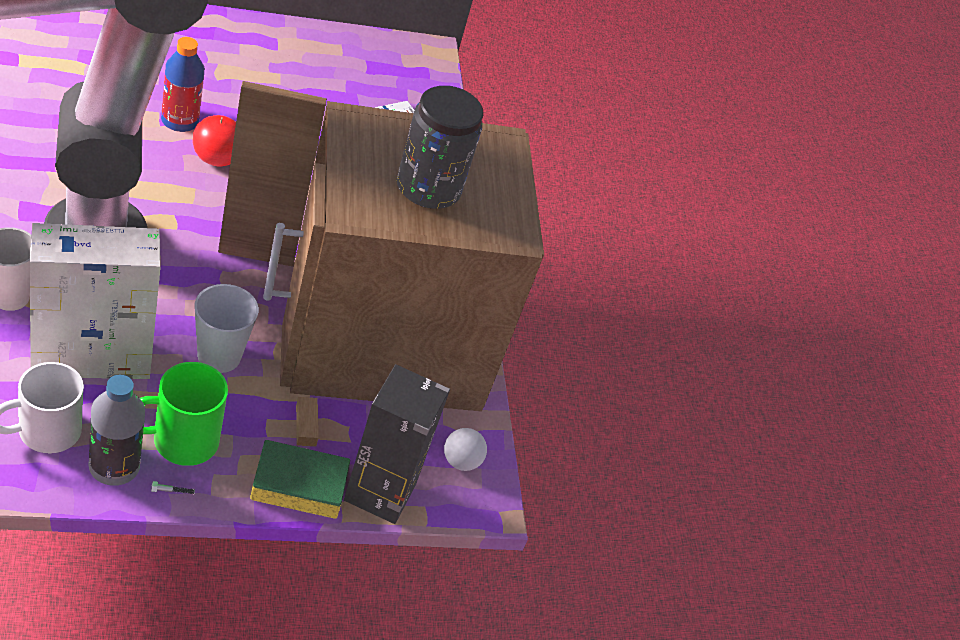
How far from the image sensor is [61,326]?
66.49 inches

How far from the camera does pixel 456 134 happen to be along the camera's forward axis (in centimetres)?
158.8

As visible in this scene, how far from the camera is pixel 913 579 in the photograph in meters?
2.798

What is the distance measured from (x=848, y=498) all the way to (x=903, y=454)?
0.215 metres

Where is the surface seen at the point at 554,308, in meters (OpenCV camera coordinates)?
(0.168, -0.026, 3.065)

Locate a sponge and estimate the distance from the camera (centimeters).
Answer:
(300, 479), 170.7 centimeters

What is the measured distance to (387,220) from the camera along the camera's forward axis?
164.7cm

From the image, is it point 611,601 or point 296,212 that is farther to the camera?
point 611,601

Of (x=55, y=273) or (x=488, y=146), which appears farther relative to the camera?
(x=488, y=146)

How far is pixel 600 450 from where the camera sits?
282.5 cm

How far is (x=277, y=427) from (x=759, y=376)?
1.568 m

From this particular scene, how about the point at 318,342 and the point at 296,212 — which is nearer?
the point at 318,342

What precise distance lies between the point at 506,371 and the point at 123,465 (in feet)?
4.425

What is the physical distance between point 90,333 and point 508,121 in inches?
75.46

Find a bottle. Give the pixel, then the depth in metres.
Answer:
(116,433), 1.599 metres

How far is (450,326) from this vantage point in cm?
175.3

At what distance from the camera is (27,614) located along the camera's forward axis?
229.3 cm

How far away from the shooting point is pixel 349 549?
2.526 meters

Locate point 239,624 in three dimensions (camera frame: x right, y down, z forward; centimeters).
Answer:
(-42.0, 53.2, 237.4)
